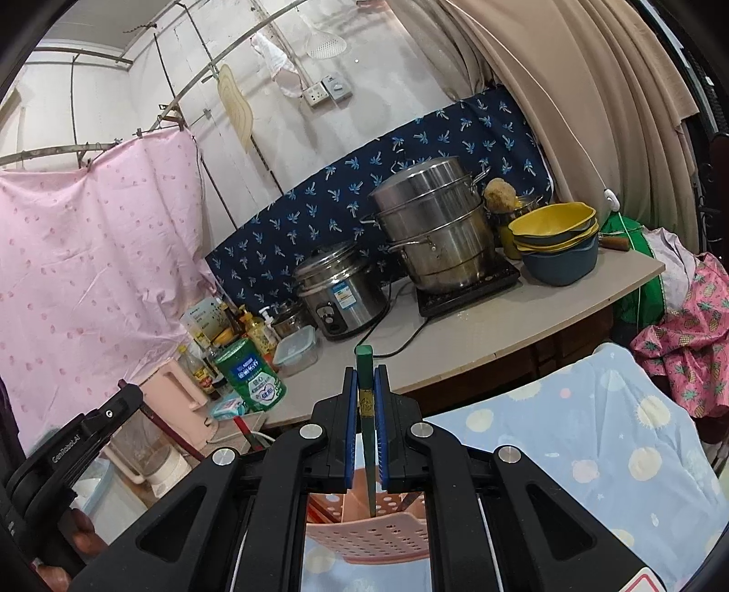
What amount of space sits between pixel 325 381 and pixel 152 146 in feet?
3.96

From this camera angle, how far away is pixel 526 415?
0.35 m

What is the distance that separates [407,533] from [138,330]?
958 millimetres

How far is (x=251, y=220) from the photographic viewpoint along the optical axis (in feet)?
3.41

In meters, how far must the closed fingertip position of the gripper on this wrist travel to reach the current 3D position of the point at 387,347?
0.58

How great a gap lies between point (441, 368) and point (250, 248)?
3.029 feet

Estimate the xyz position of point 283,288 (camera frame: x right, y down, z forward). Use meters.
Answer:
(-0.358, -0.076, 1.180)

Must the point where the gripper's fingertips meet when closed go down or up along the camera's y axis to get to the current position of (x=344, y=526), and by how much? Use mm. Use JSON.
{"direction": "down", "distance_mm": 160}

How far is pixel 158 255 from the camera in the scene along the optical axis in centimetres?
87.0

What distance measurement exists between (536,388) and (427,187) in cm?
47.3

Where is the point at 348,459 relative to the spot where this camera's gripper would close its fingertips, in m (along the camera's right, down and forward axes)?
(-0.006, 0.007, -0.058)

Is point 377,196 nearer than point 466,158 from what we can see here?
Yes

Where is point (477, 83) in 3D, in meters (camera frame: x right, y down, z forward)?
(0.407, -0.816, 0.732)

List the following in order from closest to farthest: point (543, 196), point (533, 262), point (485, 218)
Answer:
1. point (533, 262)
2. point (485, 218)
3. point (543, 196)

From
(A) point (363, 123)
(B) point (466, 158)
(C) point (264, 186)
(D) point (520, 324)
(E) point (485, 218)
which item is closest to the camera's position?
(D) point (520, 324)

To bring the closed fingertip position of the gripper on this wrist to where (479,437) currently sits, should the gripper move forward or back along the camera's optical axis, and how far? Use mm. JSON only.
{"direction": "forward", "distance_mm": 237}

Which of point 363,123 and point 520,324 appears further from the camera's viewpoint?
point 363,123

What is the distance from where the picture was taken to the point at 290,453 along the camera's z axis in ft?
0.22

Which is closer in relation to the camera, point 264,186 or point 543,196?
point 543,196

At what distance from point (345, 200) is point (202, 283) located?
0.73 meters

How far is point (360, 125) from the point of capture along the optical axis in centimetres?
95.3

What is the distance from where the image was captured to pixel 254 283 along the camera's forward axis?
3.881ft

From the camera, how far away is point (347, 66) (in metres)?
0.85

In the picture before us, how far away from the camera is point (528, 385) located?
40.1 cm

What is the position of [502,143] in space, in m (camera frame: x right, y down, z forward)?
(0.455, -0.544, 0.752)

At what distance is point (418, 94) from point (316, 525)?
4.165 ft

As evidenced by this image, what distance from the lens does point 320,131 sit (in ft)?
3.20
